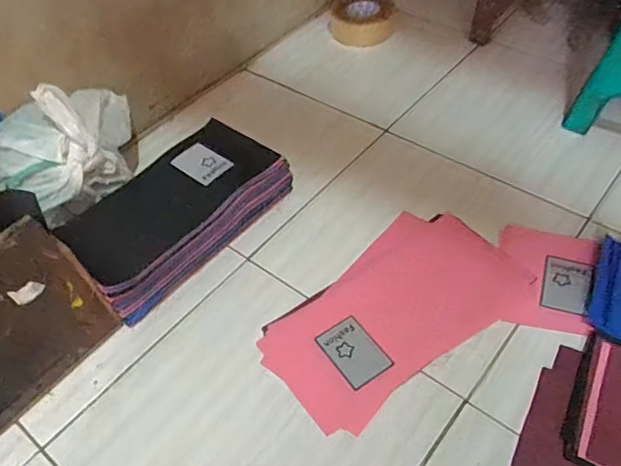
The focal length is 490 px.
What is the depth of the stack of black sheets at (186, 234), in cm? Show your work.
Edges: (101, 290), (278, 152)
Real span ≈ 37.3 cm
Span in pixels = sqrt((278 - 101)^2 + (290 - 152)^2) = 224 px
Distance from the camera = focal length * real span / span in pixels = 490 * 37.3 / 224 = 81.6 cm
